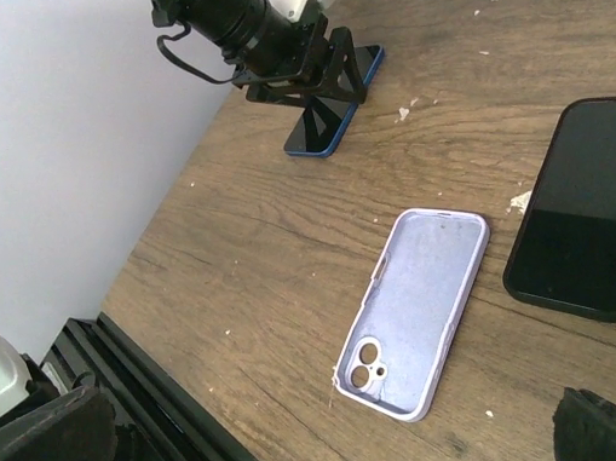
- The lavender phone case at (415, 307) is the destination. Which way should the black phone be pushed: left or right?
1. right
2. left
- 2.
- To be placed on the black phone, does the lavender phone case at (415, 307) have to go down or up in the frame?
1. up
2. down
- 1.
